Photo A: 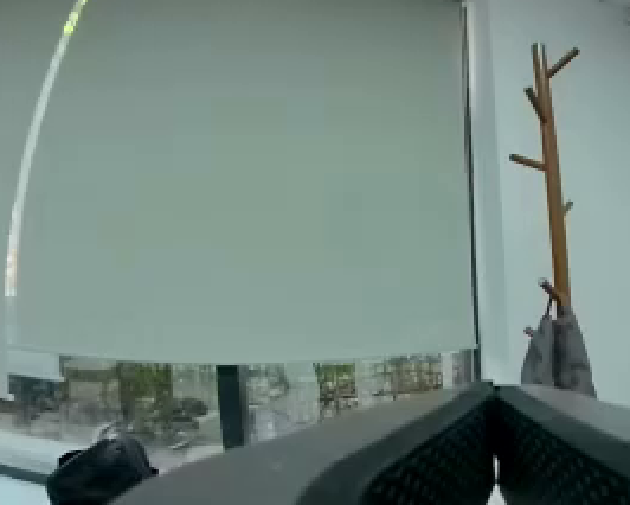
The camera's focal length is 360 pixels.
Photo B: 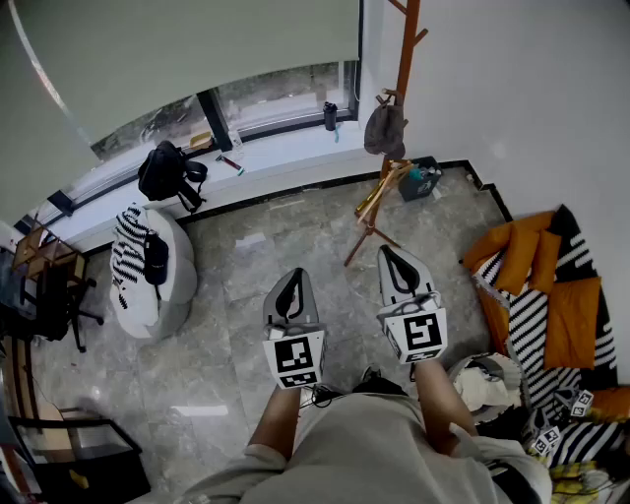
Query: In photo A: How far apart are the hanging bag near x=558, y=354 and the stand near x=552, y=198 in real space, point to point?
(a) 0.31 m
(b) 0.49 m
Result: a
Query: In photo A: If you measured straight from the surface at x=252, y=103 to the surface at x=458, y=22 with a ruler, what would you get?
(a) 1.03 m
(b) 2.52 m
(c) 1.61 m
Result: a
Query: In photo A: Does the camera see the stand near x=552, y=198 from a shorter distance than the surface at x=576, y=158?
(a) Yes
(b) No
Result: a
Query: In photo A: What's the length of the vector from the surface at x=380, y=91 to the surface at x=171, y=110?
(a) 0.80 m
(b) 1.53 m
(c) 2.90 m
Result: a
